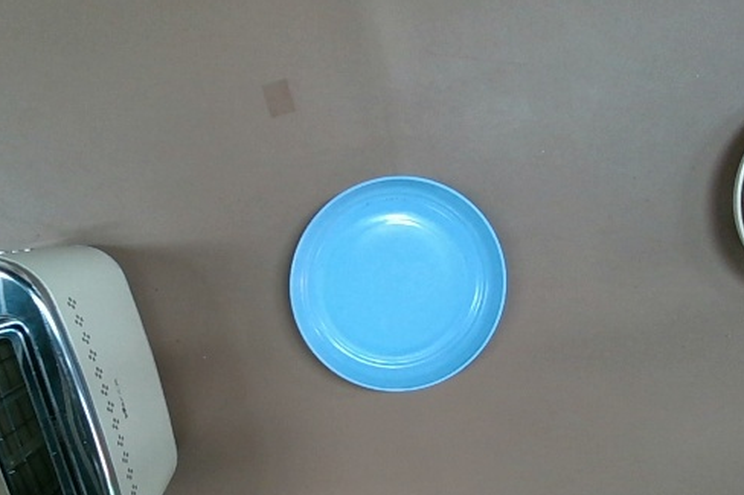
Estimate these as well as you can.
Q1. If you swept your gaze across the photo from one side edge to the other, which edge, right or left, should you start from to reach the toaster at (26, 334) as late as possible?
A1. right

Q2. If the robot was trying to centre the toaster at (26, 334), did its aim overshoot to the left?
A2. no

